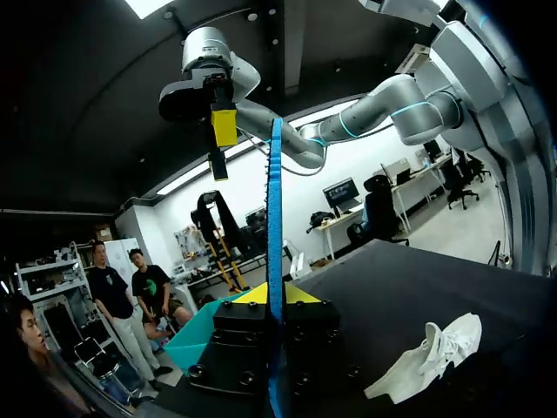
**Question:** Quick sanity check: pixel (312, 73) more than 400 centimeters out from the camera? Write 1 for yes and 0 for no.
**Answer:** 0

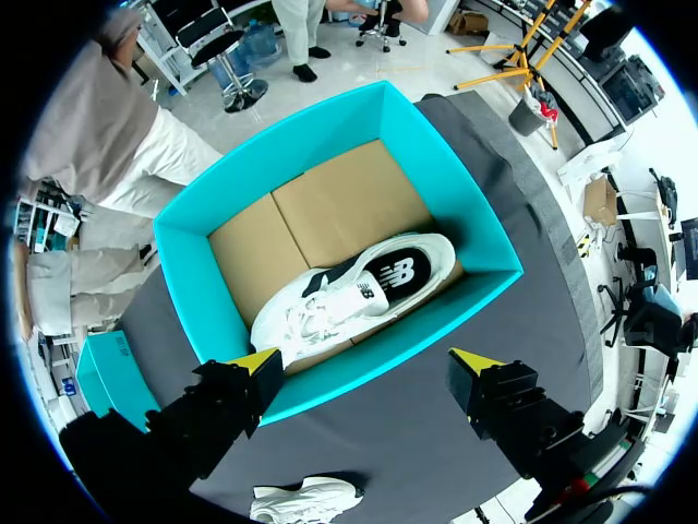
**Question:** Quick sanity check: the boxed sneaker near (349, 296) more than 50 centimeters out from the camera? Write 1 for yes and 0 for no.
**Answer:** 0

